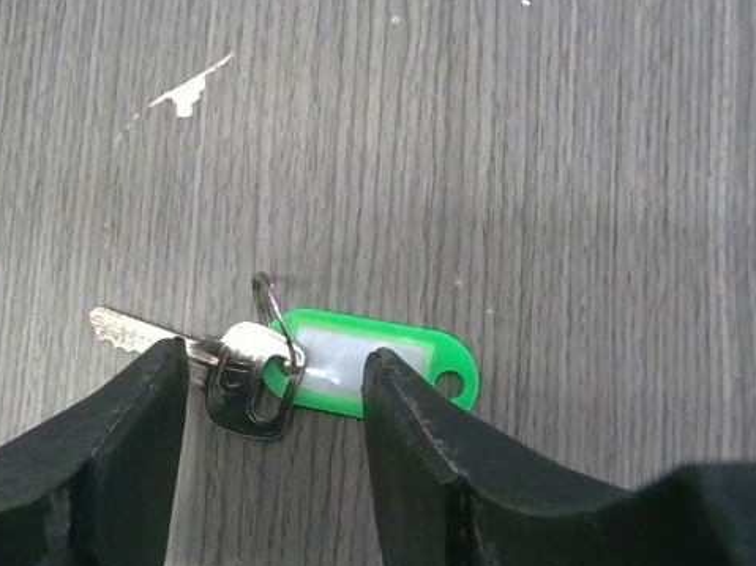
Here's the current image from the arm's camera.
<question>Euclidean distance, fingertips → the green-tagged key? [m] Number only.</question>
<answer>0.015</answer>
